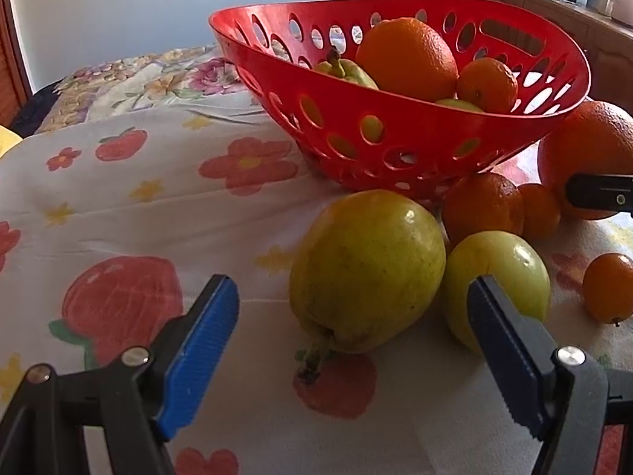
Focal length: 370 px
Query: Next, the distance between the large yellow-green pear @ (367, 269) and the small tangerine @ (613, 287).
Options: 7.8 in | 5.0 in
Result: 5.0 in
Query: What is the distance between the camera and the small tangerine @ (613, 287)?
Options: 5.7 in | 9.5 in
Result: 5.7 in
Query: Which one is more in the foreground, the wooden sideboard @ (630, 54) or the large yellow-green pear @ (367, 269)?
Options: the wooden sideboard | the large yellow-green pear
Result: the large yellow-green pear
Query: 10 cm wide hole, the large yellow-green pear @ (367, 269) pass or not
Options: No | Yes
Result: Yes
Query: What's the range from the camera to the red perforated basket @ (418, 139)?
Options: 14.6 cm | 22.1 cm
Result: 14.6 cm
